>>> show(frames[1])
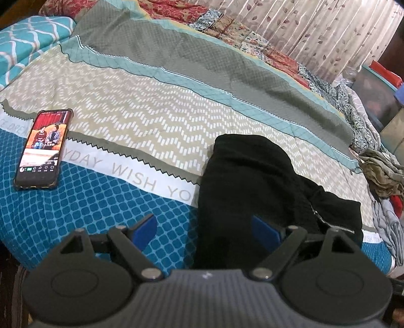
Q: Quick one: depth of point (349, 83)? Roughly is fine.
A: 1108 millimetres
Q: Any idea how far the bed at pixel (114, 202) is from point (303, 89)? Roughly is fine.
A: 828 millimetres
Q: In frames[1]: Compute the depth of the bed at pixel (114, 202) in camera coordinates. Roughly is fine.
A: 205 millimetres
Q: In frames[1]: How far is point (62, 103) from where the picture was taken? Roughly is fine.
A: 271 millimetres
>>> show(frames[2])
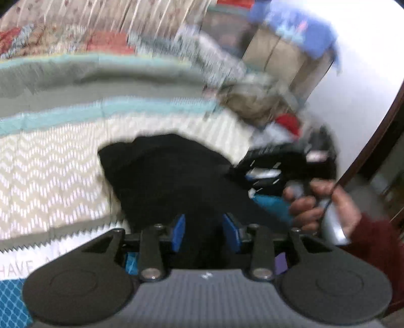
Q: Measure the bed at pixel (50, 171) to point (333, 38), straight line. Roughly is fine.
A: 1097 millimetres
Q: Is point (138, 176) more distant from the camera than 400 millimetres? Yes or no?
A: no
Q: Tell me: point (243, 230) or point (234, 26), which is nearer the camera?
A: point (243, 230)
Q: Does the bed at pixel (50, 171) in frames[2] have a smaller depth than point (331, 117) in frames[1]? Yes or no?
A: yes
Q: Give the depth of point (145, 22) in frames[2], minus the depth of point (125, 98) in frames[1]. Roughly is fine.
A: 646 millimetres
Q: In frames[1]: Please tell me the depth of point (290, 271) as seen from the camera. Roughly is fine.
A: 57 millimetres
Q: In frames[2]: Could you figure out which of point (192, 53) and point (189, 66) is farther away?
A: point (192, 53)
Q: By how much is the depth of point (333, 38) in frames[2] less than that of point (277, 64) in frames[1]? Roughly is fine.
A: 234 millimetres
